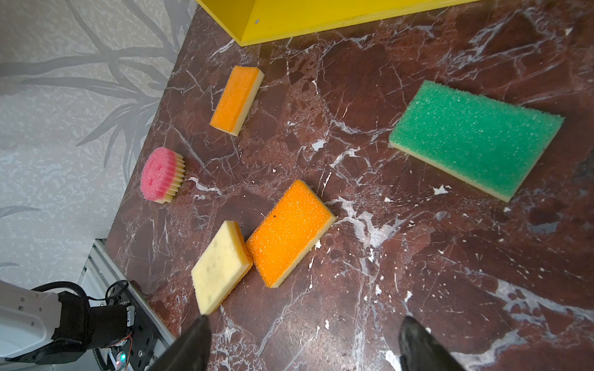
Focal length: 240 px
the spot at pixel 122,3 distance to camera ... 61.6 centimeters
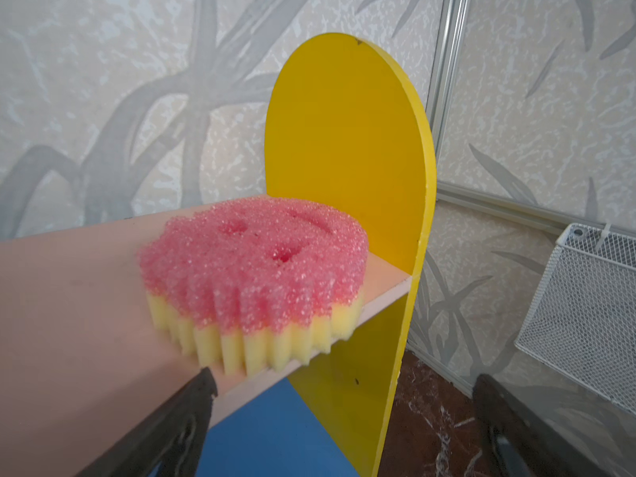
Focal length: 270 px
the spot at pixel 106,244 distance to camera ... 20.5 centimeters
